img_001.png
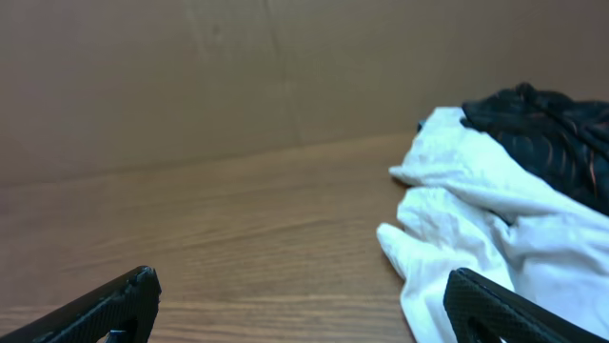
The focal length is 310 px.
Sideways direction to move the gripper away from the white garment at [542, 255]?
left

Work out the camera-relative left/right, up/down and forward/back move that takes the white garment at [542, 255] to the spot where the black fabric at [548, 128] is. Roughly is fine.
13 cm to the right, then 12 cm up, then 16 cm forward

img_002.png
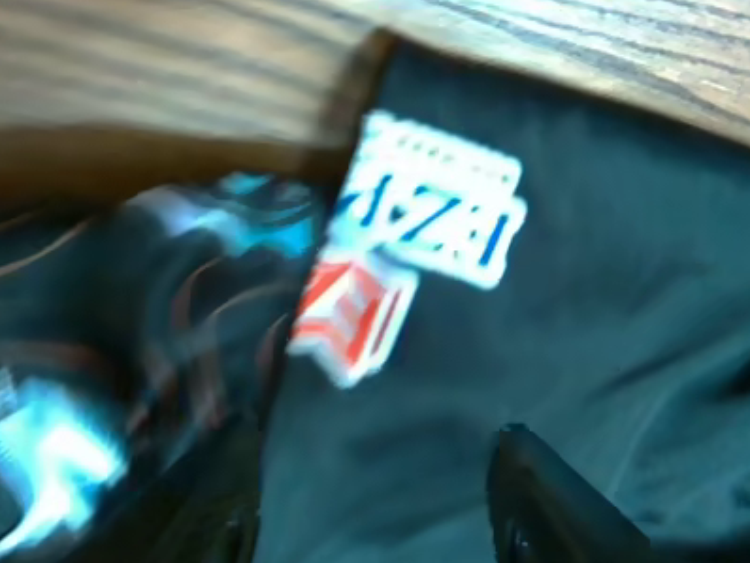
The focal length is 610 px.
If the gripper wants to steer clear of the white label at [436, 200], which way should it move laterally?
left

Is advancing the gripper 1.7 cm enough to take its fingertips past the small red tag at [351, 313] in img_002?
no

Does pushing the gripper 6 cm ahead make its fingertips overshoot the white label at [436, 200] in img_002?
yes

